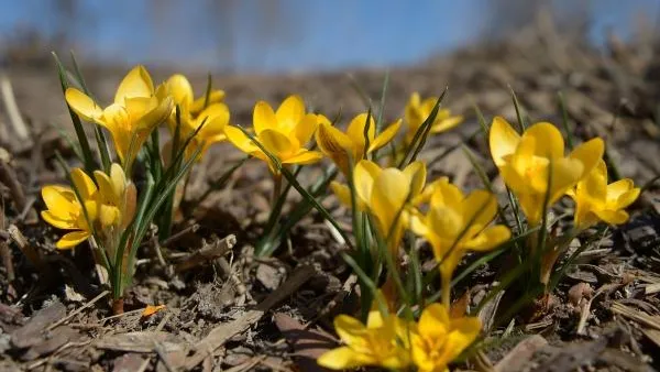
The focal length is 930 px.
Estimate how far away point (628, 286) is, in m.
0.43
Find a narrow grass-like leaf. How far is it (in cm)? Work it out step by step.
Pixel: (76, 121)
Endpoints: (54, 52), (91, 173)
Span in pixels = √((91 − 54)² + (173 − 52)²) = 127 px
True span ≈ 5.9 cm
Depth = focal length × true span ÷ span in pixels = 930 × 5.9 ÷ 127 = 43.2 cm
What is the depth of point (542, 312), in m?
0.40
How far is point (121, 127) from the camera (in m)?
0.40
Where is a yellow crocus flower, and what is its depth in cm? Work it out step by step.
Pixel: (458, 227)
Endpoints: (442, 302), (472, 192)
Span in pixels = √((472 − 442)² + (302 − 192)²) = 114 px
True span ≈ 4.3 cm
Depth = focal length × true span ÷ span in pixels = 930 × 4.3 ÷ 114 = 35.1 cm
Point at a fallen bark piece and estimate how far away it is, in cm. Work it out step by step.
Pixel: (141, 342)
Endpoints: (92, 343), (185, 342)
Span in pixels = √((185 − 92)² + (343 − 342)²) = 93 px
True span ≈ 3.9 cm
Depth = focal length × true span ÷ span in pixels = 930 × 3.9 ÷ 93 = 39.0 cm
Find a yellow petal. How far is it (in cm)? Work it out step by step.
Pixel: (389, 198)
Endpoints: (384, 237), (393, 168)
Span in pixels = √((393 − 384)² + (237 − 168)²) = 70 px
True span ≈ 2.6 cm
Depth = focal length × true span ÷ span in pixels = 930 × 2.6 ÷ 70 = 34.5 cm
